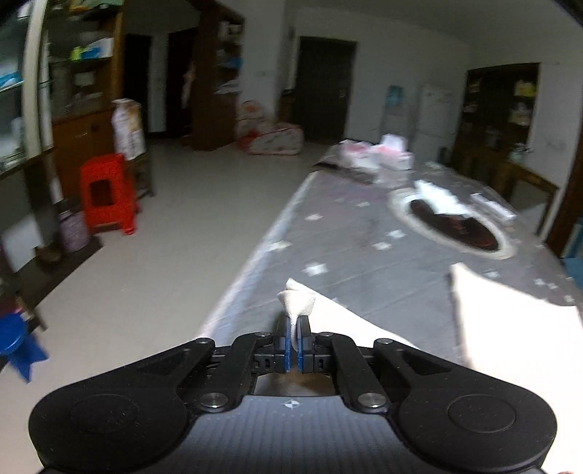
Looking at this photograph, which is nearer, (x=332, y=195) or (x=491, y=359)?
(x=491, y=359)

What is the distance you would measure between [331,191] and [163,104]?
15.148 feet

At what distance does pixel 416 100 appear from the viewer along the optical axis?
3.796 meters

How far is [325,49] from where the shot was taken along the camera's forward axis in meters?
3.711

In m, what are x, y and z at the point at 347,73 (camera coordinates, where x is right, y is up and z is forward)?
(0.945, 3.212, 3.902)

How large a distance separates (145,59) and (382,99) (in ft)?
13.839

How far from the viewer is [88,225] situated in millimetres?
1396

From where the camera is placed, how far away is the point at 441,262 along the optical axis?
0.373 meters

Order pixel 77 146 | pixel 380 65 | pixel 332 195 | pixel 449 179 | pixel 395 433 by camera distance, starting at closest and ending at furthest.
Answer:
1. pixel 395 433
2. pixel 332 195
3. pixel 449 179
4. pixel 77 146
5. pixel 380 65

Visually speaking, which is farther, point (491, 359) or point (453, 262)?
point (453, 262)

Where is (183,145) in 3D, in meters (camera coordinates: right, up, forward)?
(-1.687, 1.709, 3.675)

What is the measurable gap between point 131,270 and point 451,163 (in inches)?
186.38

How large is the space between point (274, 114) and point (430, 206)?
3884mm

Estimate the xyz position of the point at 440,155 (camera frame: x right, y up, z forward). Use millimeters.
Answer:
(2550, 1747, 3953)

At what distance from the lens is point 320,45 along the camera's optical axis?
368.3 centimetres

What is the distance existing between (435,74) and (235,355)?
530.6 centimetres

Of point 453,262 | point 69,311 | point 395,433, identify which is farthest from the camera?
point 69,311

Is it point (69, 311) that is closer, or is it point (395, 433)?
point (395, 433)

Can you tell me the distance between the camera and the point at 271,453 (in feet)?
0.141

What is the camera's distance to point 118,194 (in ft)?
4.633

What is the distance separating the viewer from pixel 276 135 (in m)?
3.212

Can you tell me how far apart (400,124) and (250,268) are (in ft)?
16.007

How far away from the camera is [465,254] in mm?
407
